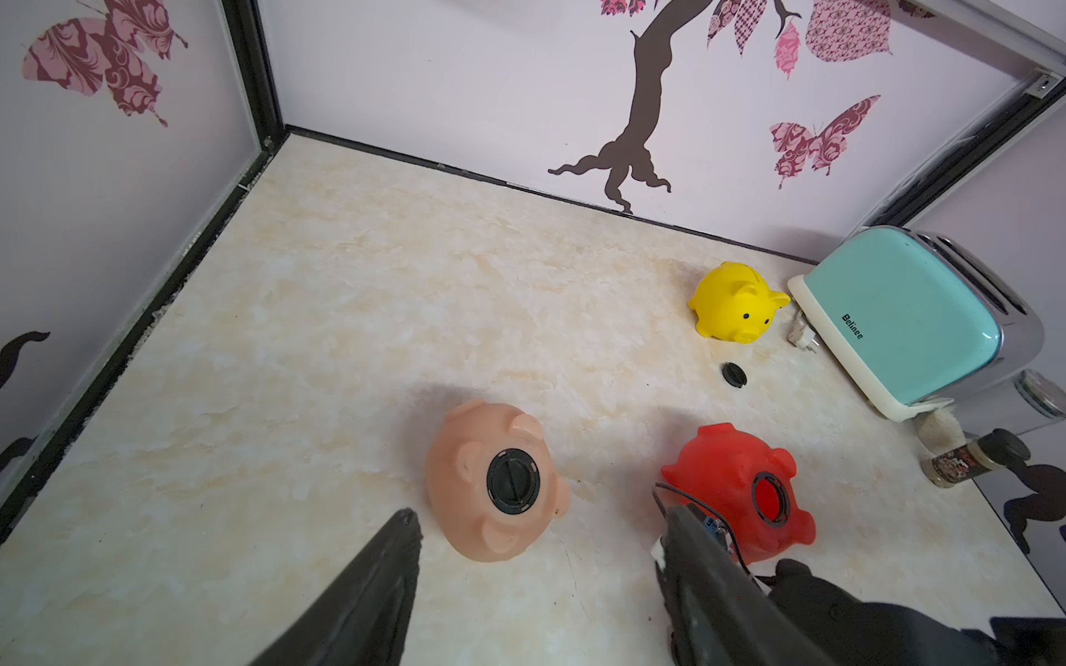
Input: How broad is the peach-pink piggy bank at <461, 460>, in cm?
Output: 9.8 cm
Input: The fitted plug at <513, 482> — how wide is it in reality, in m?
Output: 0.043 m
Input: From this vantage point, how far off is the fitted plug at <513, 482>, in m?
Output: 0.285 m
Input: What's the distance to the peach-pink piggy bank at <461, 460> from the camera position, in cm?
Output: 26.5 cm
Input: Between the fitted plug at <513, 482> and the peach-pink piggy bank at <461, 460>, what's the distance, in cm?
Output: 4.6 cm
